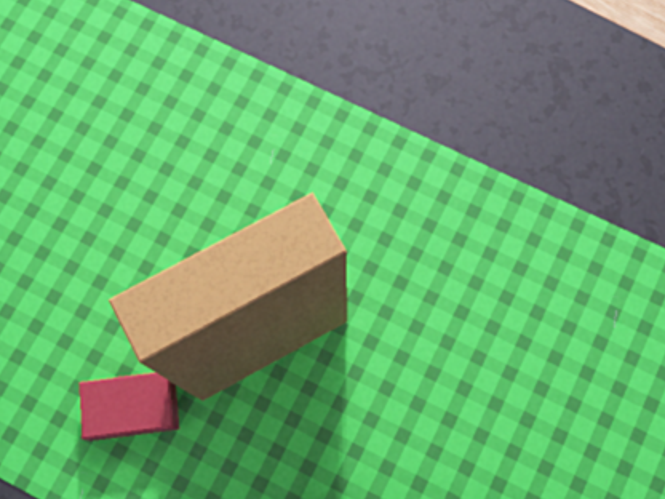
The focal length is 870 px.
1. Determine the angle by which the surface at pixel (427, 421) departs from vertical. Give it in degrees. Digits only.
90
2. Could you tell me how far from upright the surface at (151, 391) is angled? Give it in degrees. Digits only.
90
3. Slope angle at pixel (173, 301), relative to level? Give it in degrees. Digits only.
0
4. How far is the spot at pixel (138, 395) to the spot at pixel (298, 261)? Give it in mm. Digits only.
152
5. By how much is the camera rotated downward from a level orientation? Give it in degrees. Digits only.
75
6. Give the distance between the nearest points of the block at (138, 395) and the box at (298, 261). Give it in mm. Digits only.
6
